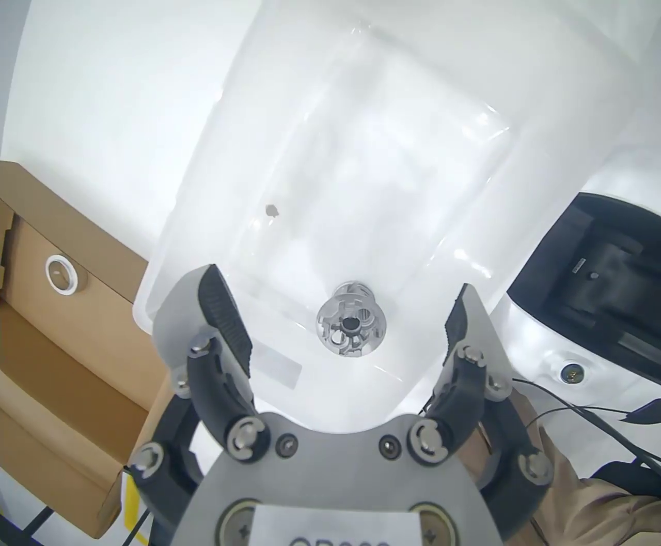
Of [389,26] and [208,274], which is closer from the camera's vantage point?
[208,274]

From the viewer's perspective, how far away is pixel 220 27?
0.19 metres

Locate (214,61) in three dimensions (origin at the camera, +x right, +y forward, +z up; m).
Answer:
(-0.093, 0.199, 0.180)

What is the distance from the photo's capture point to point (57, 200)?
9.40 inches

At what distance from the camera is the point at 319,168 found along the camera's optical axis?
21.5 centimetres

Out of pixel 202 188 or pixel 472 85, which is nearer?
pixel 472 85

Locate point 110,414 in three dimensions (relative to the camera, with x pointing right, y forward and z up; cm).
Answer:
(-27.2, 29.6, -17.8)

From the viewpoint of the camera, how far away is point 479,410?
0.225ft

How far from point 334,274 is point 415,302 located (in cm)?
8.2

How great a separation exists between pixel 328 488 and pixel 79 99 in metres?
0.36

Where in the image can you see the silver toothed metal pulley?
(351, 325)

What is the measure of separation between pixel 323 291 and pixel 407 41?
218 mm

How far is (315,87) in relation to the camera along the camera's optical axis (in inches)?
7.78

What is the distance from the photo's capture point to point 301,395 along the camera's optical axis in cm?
28.4

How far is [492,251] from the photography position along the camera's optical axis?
0.22 m

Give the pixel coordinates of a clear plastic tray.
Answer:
(207, 155)

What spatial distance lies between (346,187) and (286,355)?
0.601 ft

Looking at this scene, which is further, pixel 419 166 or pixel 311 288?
pixel 311 288

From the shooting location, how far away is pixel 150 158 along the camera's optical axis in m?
0.23
